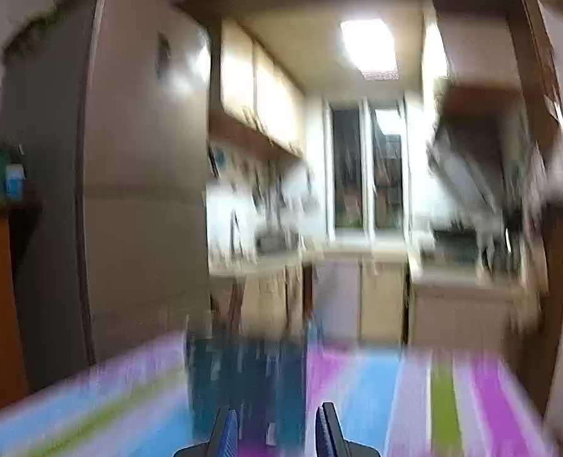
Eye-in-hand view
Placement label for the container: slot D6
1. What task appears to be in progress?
Possibly reaching toward a container
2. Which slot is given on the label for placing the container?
The label gives slot D6.
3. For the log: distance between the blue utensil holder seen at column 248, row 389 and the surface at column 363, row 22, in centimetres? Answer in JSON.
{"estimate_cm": 243}
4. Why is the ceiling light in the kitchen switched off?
The ceiling light is switched on.
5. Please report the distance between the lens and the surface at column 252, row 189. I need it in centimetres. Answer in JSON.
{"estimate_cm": 335}
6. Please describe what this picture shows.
The picture is a blurry view of a kitchen with a tall brown refrigerator, cabinets and a window, seen across a striped surface on which a dark blue container stands in front of the gripper.
